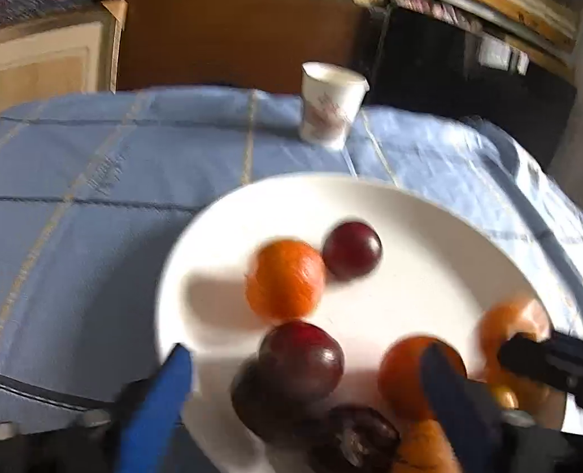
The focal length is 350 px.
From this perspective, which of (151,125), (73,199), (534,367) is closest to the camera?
(534,367)

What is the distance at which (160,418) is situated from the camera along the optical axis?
0.260 feet

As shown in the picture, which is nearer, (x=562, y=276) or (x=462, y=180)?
(x=562, y=276)

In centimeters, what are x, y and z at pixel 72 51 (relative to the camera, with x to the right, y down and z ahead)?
(-71.9, -61.6, 85.0)

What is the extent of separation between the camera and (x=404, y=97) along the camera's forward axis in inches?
43.02

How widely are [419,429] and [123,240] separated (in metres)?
0.221

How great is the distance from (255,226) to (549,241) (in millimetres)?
337

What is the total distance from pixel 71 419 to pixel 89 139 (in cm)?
30.7

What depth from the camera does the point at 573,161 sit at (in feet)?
3.857

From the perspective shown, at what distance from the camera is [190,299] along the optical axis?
0.577ft

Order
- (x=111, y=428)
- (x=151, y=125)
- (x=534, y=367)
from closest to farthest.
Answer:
(x=111, y=428) < (x=534, y=367) < (x=151, y=125)

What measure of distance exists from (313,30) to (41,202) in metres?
1.041

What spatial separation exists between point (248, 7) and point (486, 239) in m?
1.055

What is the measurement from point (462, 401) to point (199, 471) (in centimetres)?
12.2

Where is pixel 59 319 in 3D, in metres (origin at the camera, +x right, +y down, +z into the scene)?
(-0.143, 0.048, 0.174)

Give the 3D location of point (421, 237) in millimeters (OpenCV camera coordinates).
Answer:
(105, 0, 269)

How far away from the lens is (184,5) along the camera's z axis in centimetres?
90.3

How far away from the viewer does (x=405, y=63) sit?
1.019 m

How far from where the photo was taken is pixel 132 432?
0.214 ft

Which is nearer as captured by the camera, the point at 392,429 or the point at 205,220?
the point at 392,429

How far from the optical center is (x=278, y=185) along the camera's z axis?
0.250 m

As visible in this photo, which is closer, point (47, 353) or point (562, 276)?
point (47, 353)

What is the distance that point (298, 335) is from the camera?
0.147 m
